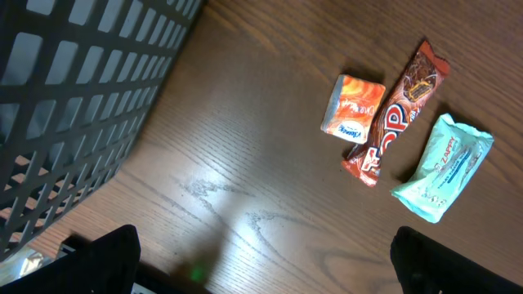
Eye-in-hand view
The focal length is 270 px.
TCP correction for the dark basket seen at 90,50 - 108 mm left and 54 mm up
which closer to hand, the pale green packet seen at 458,145 or the orange packet seen at 356,95 - The orange packet
fingers to the dark basket forward along the gripper's pointing direction - 103 mm
